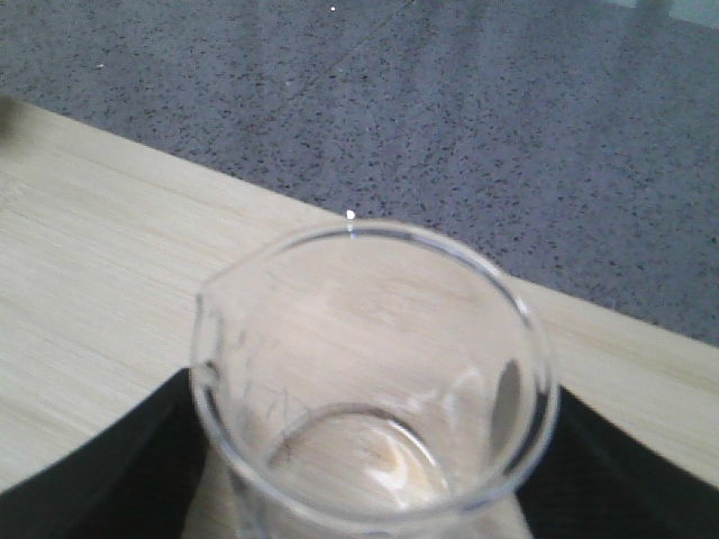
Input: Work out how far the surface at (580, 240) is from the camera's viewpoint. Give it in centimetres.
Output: 21
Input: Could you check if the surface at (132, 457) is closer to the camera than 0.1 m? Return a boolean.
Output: True
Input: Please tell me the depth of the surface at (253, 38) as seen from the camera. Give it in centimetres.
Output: 31
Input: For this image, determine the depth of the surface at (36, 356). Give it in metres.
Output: 0.14
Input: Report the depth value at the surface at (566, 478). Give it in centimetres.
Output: 9
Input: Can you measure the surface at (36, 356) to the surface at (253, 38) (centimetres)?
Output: 23
